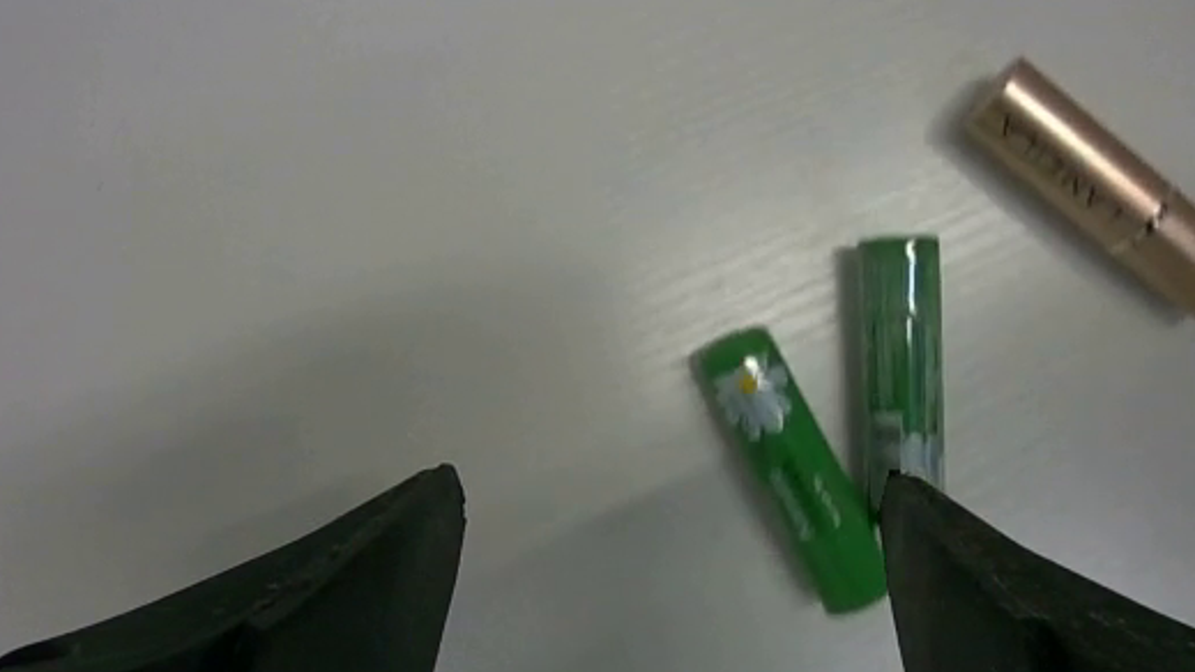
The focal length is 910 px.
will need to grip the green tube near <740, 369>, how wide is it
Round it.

2 cm

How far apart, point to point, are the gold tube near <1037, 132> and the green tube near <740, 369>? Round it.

9 cm

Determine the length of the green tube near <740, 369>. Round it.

7 cm

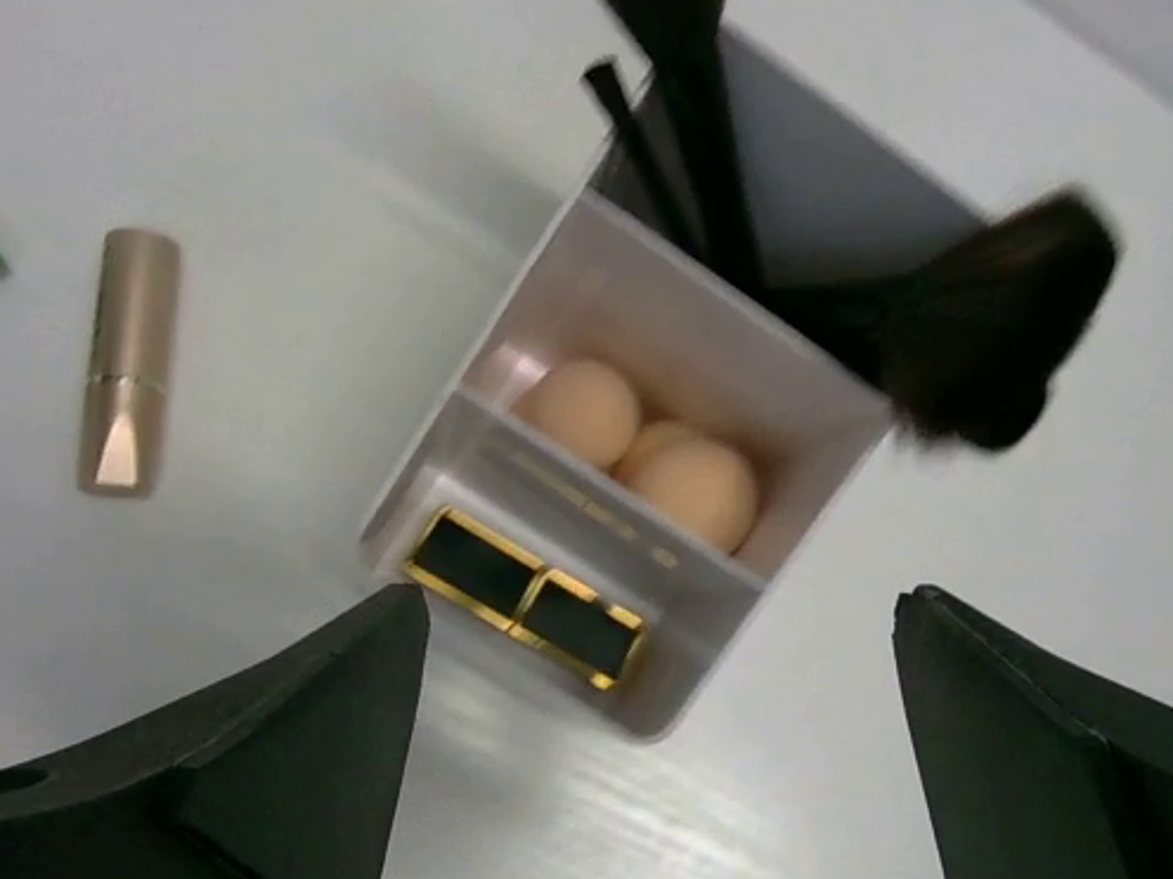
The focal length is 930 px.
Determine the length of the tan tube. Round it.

8 cm

